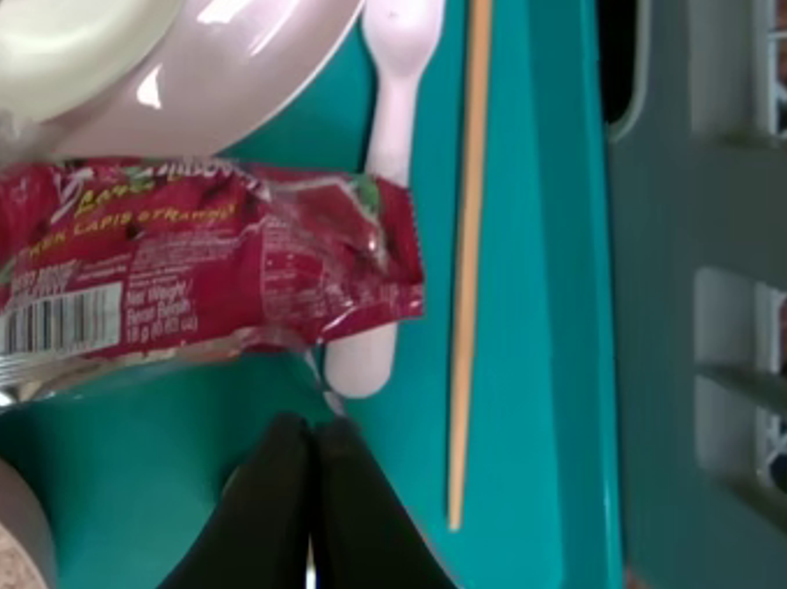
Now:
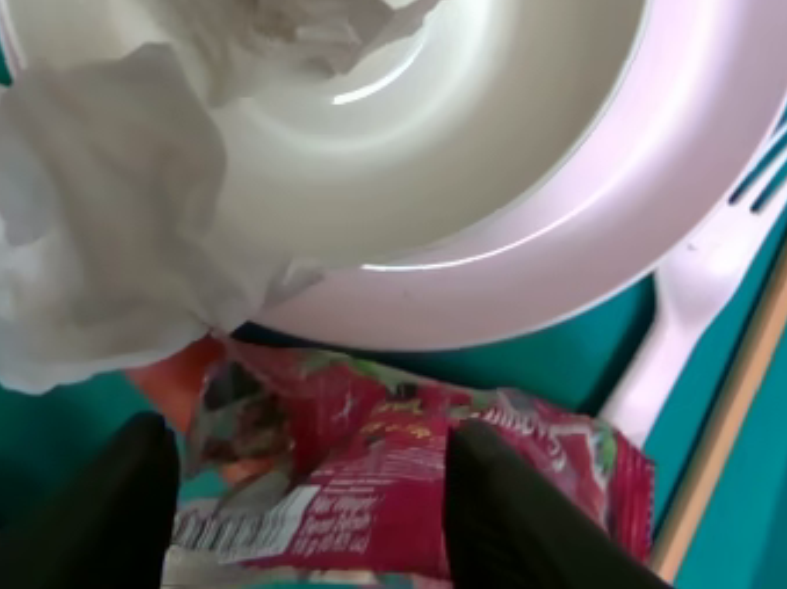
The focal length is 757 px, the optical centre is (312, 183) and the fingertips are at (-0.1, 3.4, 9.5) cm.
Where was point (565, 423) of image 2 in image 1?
[307, 179]
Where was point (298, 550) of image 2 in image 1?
[132, 338]
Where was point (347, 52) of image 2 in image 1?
out of view
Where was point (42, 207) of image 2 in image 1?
out of view
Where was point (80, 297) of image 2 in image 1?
out of view
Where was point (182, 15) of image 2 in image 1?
out of view
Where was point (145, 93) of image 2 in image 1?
out of view
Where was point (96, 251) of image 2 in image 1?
out of view
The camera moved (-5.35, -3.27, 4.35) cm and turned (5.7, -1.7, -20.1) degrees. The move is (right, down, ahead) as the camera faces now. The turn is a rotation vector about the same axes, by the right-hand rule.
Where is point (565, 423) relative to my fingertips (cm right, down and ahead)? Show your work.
Match in image 1: (307, 179)
Lens distortion: small
Corrected for the turn = (307, 179) rotated by (-5.7, 1.7, 20.1) degrees = (318, 255)
Shift in x = 318 - 565 = -247 px
Pixels from centre = 318 - 312 = 6 px
Depth = (focal length * move right - pixels from centre * move ahead) / shift = (757 * (-5.35) - 6 * 4.35) / (-247) = (-4049.95 - 26.1) / (-247) = -4076.05 / (-247) = 16.5 cm
Right of the camera = (x - centre x) * depth / focal length = (565 - 312) * 16.5 / 757 = 5.5 cm
Down from the camera = (y - centre y) * depth / focal length = (423 - 183) * 16.5 / 757 = 5.2 cm
Offset = (right, down, depth) - fingertips = (5.5, 5.2, 16.5) - (-0.1, 3.4, 9.5) = (5.6, 1.8, 7.0) cm
Is that point where the fingertips would close? no
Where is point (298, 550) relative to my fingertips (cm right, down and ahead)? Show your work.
Match in image 1: (132, 338)
Lens distortion: small
Corrected for the turn = (132, 338) rotated by (-5.7, 1.7, 20.1) degrees = (96, 346)
Shift in y = 346 - 550 = -204 px
Pixels from centre = 346 - 183 = 163 px
Depth = (focal length * move down - pixels from centre * move ahead) / shift = (757 * (-3.27) - 163 * 4.35) / (-204) = (-2475.39 - 709.05) / (-204) = -3184.44 / (-204) = 15.6 cm
Right of the camera = (x - centre x) * depth / focal length = (298 - 312) * 15.6 / 757 = -0.3 cm
Down from the camera = (y - centre y) * depth / focal length = (550 - 183) * 15.6 / 757 = 7.6 cm
Offset = (right, down, depth) - fingertips = (-0.3, 7.6, 15.6) - (-0.1, 3.4, 9.5) = (-0.2, 4.2, 6.1) cm
Is that point where the fingertips would close? no
